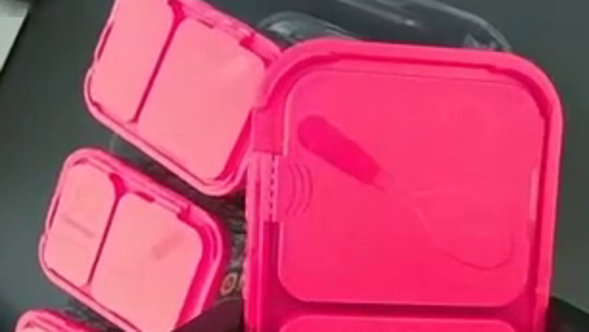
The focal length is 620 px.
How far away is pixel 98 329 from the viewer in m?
0.205

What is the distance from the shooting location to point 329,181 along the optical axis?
0.299 feet

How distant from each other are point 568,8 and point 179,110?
0.464 feet

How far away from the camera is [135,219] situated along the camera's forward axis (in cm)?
19.1

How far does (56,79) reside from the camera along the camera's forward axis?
32.5cm

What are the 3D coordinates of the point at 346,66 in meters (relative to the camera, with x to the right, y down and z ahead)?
(0.008, -0.014, 0.092)

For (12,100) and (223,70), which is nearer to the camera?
(223,70)

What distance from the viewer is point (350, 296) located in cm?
9.1

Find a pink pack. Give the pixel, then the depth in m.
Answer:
[401,248], 0.091 m

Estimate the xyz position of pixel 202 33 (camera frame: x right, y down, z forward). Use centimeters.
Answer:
(-2.4, -3.4, 16.8)

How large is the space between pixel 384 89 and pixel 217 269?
0.101 m

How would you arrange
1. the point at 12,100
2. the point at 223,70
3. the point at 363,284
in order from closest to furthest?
the point at 363,284, the point at 223,70, the point at 12,100

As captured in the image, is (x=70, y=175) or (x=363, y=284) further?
(x=70, y=175)

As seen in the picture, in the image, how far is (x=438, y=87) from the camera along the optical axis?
0.091 metres

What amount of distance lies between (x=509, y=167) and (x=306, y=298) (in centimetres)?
3.6

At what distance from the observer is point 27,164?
0.335 meters

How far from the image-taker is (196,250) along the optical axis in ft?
0.595

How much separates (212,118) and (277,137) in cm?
7.9
